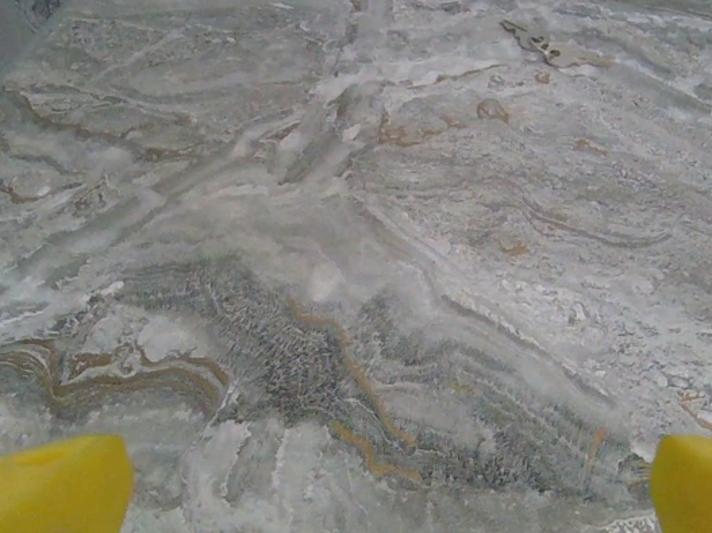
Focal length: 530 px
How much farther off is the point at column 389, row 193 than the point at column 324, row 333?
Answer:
around 33 millimetres
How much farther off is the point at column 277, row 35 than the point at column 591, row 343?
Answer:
around 112 millimetres
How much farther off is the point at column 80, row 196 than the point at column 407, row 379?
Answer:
around 56 millimetres
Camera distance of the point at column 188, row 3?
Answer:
around 297 millimetres
